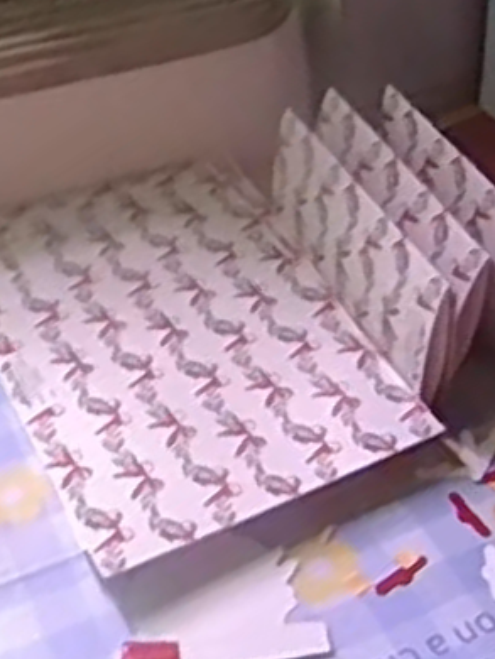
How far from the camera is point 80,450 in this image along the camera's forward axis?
0.569m

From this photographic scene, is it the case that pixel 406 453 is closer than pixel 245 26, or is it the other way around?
pixel 406 453

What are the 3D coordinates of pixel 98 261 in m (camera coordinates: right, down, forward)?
(-0.083, -0.039, 0.674)

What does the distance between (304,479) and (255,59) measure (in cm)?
30.4

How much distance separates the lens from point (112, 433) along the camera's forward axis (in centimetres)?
57.5

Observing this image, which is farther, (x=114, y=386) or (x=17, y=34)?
(x=17, y=34)

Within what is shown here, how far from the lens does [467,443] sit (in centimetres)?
57.7

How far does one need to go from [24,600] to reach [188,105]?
13.17 inches

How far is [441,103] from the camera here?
0.777 meters

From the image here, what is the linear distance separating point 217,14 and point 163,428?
0.886 feet

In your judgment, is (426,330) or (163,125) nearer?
(426,330)

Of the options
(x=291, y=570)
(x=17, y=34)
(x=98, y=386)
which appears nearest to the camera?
(x=291, y=570)

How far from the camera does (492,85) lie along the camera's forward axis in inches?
31.43

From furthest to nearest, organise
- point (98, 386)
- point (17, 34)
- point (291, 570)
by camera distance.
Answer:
point (17, 34), point (98, 386), point (291, 570)

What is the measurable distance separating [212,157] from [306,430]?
0.236 m

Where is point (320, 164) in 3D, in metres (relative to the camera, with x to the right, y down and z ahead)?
(0.039, -0.088, 0.631)

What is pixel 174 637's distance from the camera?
0.507 m

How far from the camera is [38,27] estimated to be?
692 millimetres

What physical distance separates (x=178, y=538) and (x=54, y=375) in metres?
0.123

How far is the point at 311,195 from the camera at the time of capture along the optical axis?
64.8 centimetres

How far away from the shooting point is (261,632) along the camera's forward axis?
50.7 cm

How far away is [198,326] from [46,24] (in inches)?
8.25

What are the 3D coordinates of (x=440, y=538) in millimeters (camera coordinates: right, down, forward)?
(88, 95, 542)
